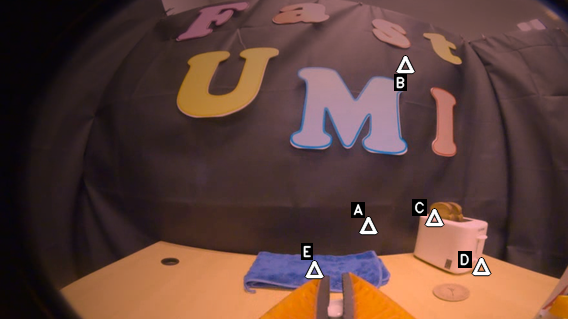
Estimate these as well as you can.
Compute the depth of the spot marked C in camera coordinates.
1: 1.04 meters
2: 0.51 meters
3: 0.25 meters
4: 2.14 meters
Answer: 2
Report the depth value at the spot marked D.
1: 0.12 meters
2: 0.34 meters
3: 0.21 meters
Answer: 2
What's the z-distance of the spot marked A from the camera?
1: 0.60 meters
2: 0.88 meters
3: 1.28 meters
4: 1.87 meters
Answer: 1
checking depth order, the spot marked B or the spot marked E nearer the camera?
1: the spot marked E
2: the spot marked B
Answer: 1
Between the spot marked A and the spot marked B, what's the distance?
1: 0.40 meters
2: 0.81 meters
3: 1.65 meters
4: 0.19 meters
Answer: 2
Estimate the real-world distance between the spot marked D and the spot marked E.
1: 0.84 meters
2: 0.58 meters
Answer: 2
